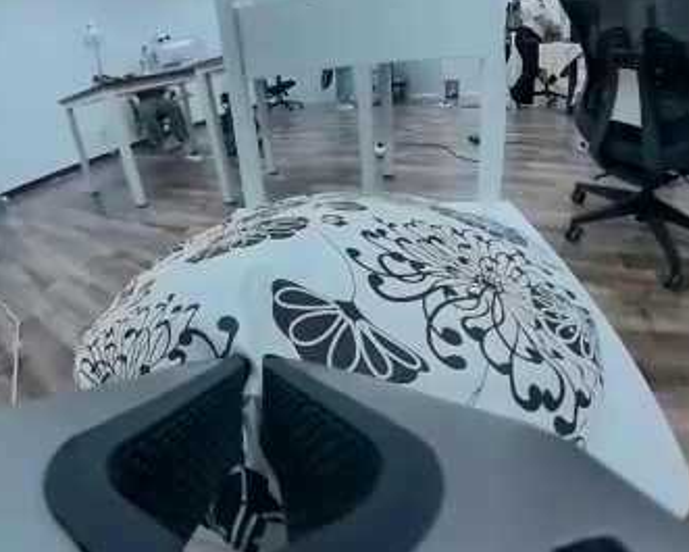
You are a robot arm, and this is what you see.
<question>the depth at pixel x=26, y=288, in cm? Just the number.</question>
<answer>90</answer>
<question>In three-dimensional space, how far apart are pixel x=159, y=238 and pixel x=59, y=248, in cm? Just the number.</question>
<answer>58</answer>
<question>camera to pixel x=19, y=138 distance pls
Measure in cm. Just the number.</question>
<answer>181</answer>
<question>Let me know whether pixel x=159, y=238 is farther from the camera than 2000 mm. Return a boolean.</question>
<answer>False</answer>
